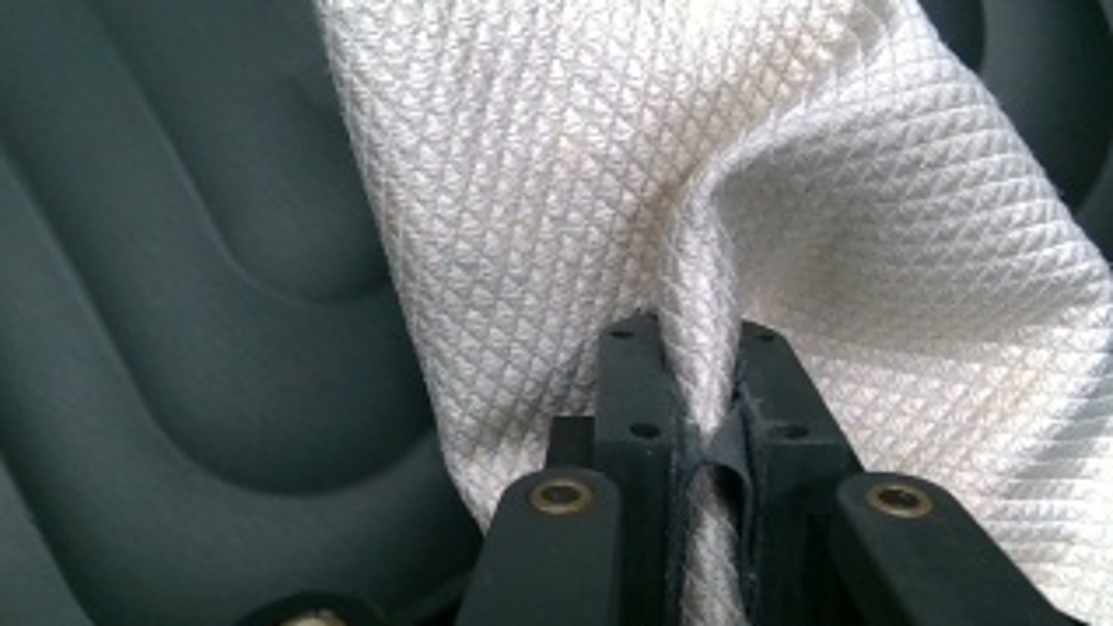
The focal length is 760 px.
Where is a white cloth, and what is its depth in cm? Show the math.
Location: (691, 141)
Opposite edges: (400, 297), (1111, 297)
Span in the image = 1111 - 400 = 711 px
Real span ≈ 11.9 cm
Depth = focal length × real span / span in the image = 760 × 11.9 / 711 = 12.7 cm
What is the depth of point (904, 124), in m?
0.11
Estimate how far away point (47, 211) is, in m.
0.17
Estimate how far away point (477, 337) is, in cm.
12.3
